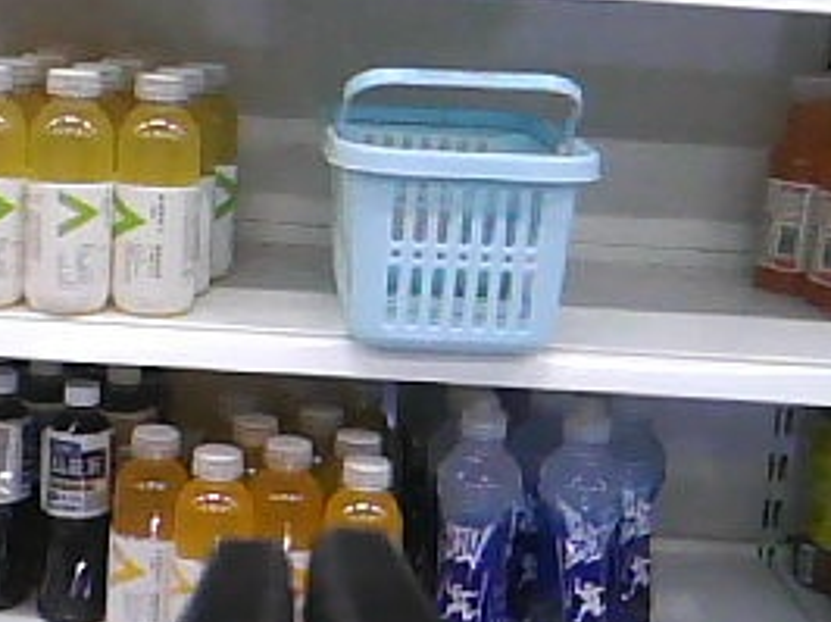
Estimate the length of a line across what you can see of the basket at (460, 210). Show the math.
True size ≈ 16.9 cm
Endpoints: (335, 210), (570, 210)
Size in the image = 570 − 335 = 235 px
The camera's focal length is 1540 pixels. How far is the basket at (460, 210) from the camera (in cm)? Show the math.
Distance = focal length × true size / size in the image = 1540 × 16.9 / 235 = 110.7 cm
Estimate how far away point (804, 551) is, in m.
1.510
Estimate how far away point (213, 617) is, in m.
0.099
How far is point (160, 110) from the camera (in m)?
1.163
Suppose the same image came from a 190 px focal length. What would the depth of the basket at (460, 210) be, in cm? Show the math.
Distance = focal length × true size / size in the image = 190 × 16.9 / 235 = 13.7 cm
